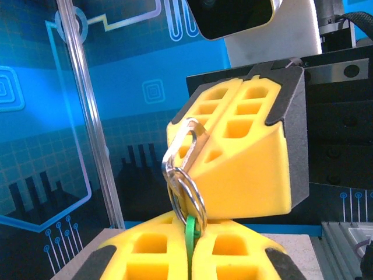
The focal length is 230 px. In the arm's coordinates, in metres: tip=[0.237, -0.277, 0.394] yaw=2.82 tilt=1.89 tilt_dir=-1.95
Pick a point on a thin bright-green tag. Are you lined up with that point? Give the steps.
Thin bright-green tag: at (190, 228)
Going straight down, the gripper lands at: (189, 223)
Gap right in the image ≈ 0.002 m
Gap up in the image ≈ -0.022 m
Image right, in the arm's axes = (cos(yaw), sin(yaw)) = (cos(2.82), sin(2.82)) = (-0.949, 0.316)
Image up, in the arm's axes = (-sin(yaw), cos(yaw)) = (-0.316, -0.949)
Move = gap right × image right + gap up × image up = 0.002 × (-0.949, 0.316) + (-0.022) × (-0.316, -0.949) = (0.005, 0.022) m
Target = tip + move = (0.237, -0.277) + (0.005, 0.022) = (0.242, -0.255) m
Length of the move = √(0.005² + 0.022²) = 0.023 m
Lined up (within 0.02 m)? 0.023 ≥ 0.02, so no
